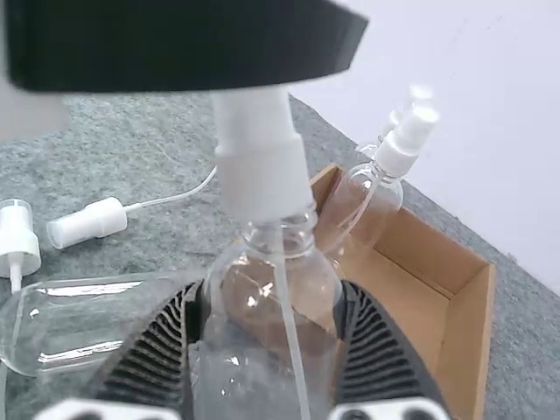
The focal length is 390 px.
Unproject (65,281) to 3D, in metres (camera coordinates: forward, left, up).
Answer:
(0.222, 0.125, -0.039)

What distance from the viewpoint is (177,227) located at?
0.29m

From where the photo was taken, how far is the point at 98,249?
247 millimetres

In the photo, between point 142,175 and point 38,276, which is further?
point 142,175

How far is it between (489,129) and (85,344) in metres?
0.41

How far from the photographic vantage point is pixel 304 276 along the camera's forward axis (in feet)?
0.35

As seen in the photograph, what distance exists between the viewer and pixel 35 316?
0.656 feet

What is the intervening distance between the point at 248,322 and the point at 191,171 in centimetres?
25.0

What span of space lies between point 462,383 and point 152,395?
205 millimetres

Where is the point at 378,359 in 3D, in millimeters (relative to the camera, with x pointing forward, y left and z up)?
(91, -21, -34)

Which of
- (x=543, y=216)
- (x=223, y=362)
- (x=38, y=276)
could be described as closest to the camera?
(x=223, y=362)

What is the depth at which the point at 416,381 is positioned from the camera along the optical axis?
0.277ft

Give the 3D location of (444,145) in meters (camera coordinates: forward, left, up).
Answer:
(0.446, -0.176, 0.073)

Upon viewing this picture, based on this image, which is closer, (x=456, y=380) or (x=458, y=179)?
(x=456, y=380)

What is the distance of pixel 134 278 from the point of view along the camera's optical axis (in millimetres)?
240

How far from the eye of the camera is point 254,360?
0.11m

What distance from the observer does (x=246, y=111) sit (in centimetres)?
7.2

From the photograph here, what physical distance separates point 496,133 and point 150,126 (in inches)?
13.63

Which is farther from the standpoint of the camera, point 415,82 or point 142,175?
point 415,82

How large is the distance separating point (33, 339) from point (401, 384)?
0.606 feet

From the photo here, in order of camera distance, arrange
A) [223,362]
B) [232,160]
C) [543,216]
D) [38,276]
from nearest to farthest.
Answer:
[232,160] < [223,362] < [38,276] < [543,216]

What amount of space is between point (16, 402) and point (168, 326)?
0.13 meters

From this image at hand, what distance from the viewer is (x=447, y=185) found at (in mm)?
458
